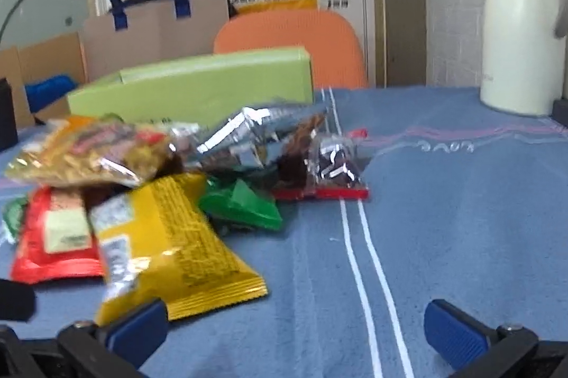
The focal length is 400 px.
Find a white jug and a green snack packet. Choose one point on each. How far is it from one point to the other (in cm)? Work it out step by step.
White jug: at (527, 6), depth ≈ 42.1 cm
Green snack packet: at (236, 204), depth ≈ 25.4 cm
Offset in the image plane ≈ 44.1 cm
Depth offset = 42.1 - 25.4 = 16.7 cm
Distance = sqrt(offset in the image plane^2 + depth offset^2) = sqrt(44.1^2 + 16.7^2) = 47.2 cm
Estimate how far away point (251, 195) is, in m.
0.260
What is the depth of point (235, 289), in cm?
20.4
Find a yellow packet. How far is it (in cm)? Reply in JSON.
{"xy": [159, 249], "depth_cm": 19.8}
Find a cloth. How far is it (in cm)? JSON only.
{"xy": [494, 214], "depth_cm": 26.4}
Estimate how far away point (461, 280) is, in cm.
20.7
